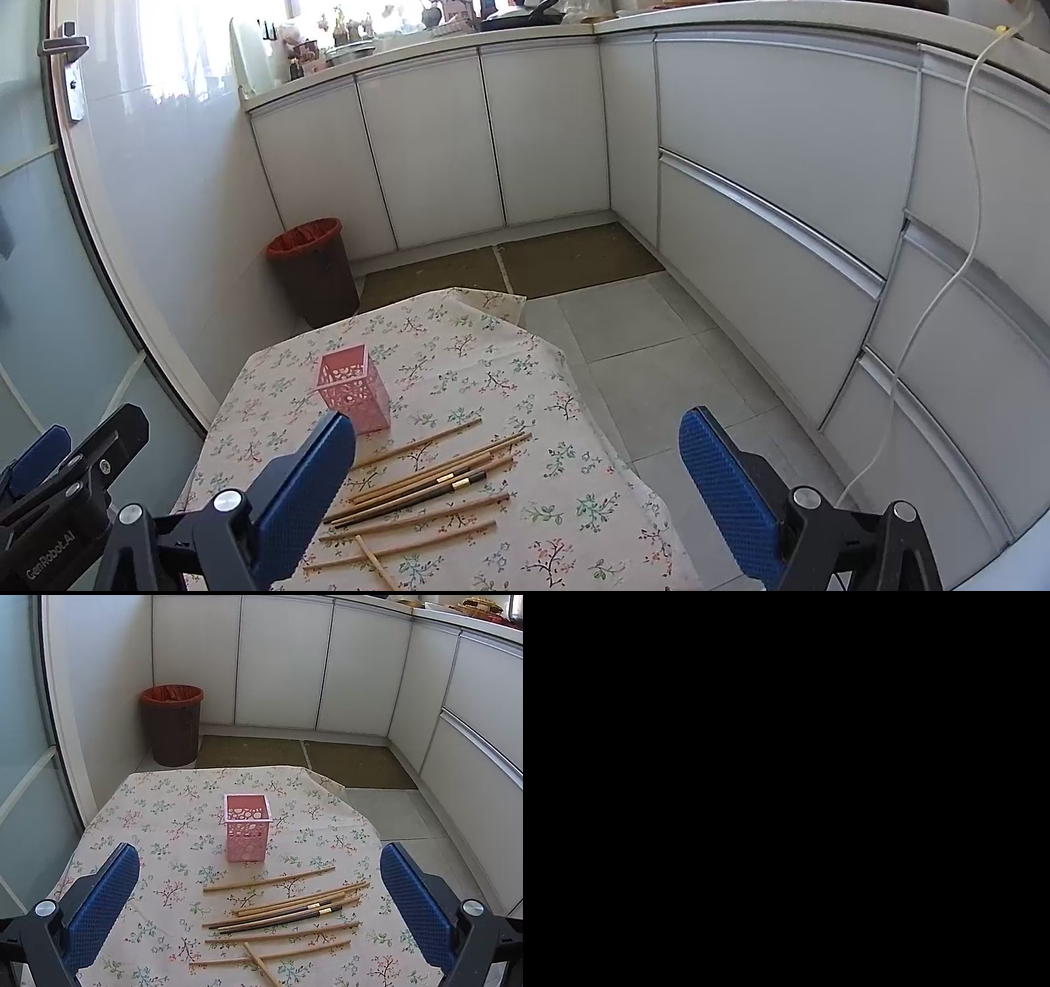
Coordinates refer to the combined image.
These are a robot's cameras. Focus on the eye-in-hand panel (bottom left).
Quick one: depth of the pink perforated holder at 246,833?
Approximately 19 inches
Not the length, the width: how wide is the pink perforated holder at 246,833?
Approximately 3 inches
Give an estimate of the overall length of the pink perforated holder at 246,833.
Approximately 5 inches
